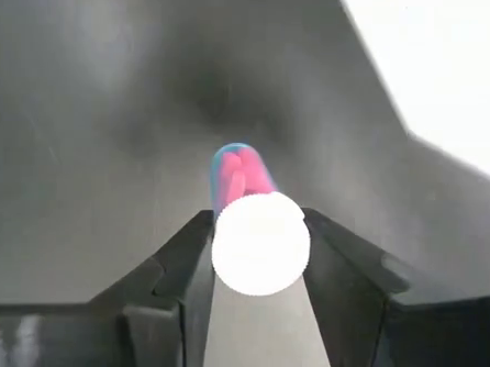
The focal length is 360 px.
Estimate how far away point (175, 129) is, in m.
0.193
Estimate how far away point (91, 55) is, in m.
0.183
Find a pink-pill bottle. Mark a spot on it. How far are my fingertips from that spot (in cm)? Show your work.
Where the fingertips would meet: at (264, 226), depth ~ 10.9 cm
Pink-pill bottle: at (258, 242), depth ~ 8.9 cm
Forward = object depth - fingertip depth = 8.9 - 10.9 = -2.0 cm
Right of the fingertips ~ -0.3 cm
Down from the fingertips ~ 0.1 cm
Straight-line distance = sqrt(forward**2 + right**2 + down**2) = sqrt((-2.0)**2 + (-0.3)**2 + 0.1**2) = 2.0 cm
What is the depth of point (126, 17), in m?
0.180
